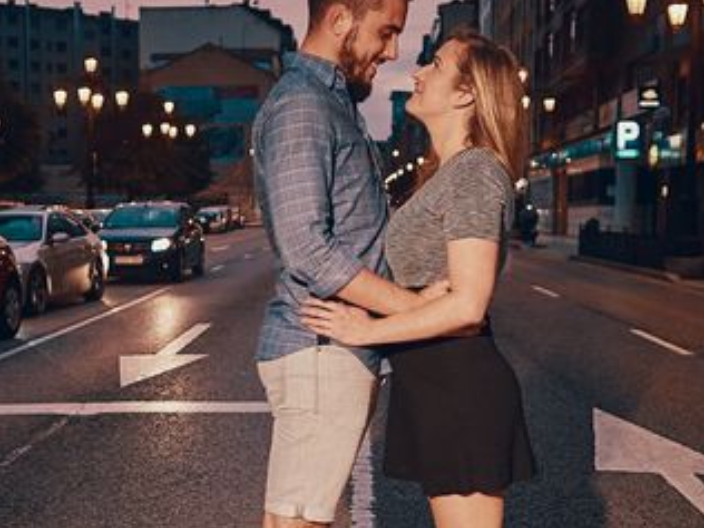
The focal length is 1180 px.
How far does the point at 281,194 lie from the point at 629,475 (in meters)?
4.36

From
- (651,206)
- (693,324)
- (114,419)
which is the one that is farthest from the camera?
(651,206)

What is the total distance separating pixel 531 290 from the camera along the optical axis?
71.9 ft

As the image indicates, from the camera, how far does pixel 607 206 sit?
2168 inches

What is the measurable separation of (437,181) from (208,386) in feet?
23.5

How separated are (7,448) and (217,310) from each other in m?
9.67

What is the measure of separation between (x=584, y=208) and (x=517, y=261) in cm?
2707

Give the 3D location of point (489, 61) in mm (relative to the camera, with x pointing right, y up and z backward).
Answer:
(330, 489, -2946)

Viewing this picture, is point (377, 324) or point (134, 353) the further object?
point (134, 353)

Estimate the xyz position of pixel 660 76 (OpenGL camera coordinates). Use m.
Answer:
(11.68, 7.05, -46.46)

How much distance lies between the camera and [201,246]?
25906mm

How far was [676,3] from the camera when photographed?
87.7 feet

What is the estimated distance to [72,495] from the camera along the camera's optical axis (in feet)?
19.5

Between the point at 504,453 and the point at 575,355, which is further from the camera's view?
the point at 575,355

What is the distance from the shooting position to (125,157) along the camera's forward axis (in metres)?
79.7

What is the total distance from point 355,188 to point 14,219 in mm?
15477

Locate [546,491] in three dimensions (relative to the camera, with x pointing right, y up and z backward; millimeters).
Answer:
(1004, -1173, -6098)

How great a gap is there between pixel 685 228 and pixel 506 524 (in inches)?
970

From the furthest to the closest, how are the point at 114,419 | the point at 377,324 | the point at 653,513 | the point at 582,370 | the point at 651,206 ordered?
the point at 651,206
the point at 582,370
the point at 114,419
the point at 653,513
the point at 377,324

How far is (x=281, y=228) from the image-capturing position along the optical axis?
9.14 ft

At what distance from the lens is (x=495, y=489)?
9.56 ft

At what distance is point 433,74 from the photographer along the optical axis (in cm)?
303

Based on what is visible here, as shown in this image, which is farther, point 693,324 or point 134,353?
point 693,324
